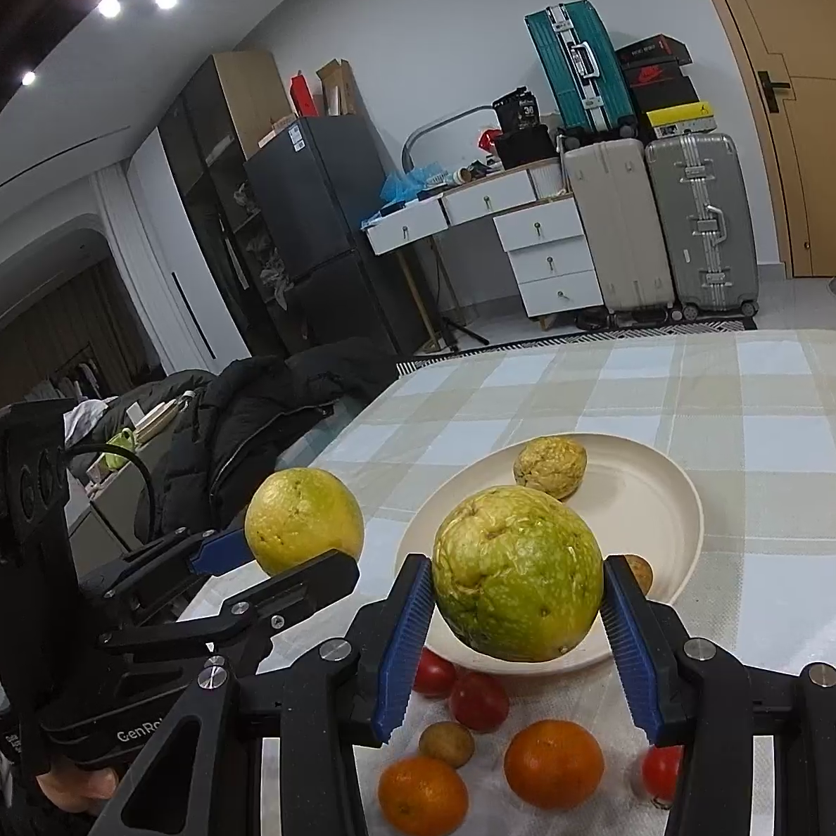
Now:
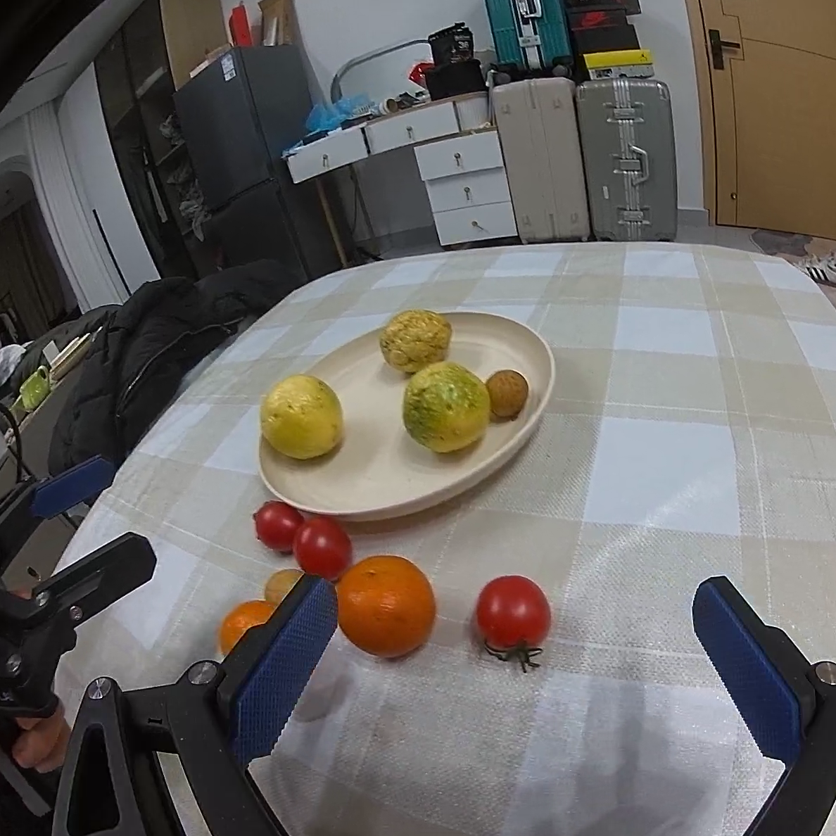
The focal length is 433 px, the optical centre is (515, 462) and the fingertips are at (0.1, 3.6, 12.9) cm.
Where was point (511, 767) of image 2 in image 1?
out of view
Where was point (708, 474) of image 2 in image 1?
out of view
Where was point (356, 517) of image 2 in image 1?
[514, 672]
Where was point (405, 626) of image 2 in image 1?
[578, 787]
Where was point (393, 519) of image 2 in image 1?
[550, 673]
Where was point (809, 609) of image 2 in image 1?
out of view
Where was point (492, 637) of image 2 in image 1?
[658, 792]
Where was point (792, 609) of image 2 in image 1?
out of view
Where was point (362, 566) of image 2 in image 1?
[534, 733]
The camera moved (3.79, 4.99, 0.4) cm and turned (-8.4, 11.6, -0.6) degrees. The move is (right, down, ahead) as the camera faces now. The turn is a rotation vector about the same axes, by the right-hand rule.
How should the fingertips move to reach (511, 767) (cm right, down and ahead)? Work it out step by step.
Match in image 1: out of view, so can't triangulate
Depth by eye ≈ 13.9 cm
Right of the camera ≈ -0.2 cm
Down from the camera ≈ 11.9 cm
From the fingertips = (right, down, depth) - fingertips = (-0.2, 11.9, 13.9) - (0.1, 3.6, 12.9) = (-0.3, 8.3, 1.0) cm
Would the fingertips close on that exact spot? no
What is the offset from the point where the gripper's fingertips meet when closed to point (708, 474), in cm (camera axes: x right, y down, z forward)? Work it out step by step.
Match in image 1: out of view, so can't triangulate
Depth by eye ≈ 22.5 cm
Right of the camera ≈ 10.8 cm
Down from the camera ≈ 0.7 cm
From the fingertips = (right, down, depth) - fingertips = (10.8, 0.7, 22.5) - (0.1, 3.6, 12.9) = (10.7, -2.9, 9.6) cm
Would the fingertips close on that exact spot? no
